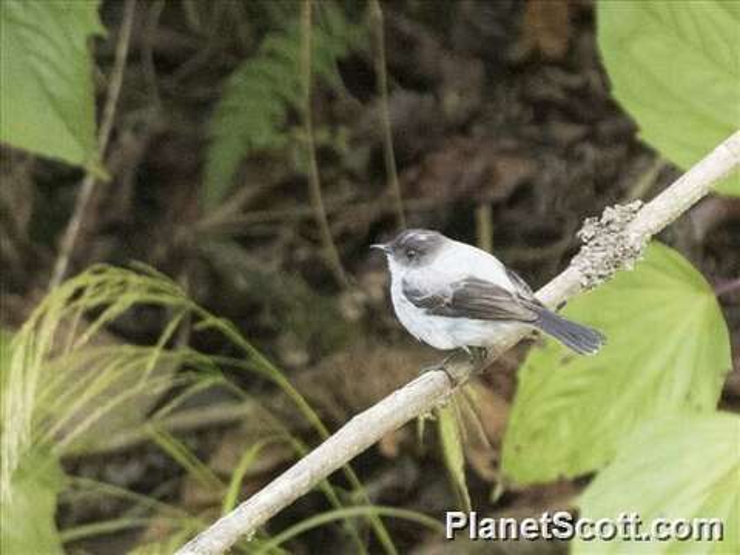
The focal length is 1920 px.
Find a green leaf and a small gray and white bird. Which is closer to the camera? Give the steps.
Green leaf: pixel (622, 373), depth ≈ 89.5 cm
Small gray and white bird: pixel (466, 295), depth ≈ 76.4 cm
Comparison: 76.4 < 89.5
Answer: small gray and white bird
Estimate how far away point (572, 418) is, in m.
0.898
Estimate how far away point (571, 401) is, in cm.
90.0
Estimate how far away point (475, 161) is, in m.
1.198
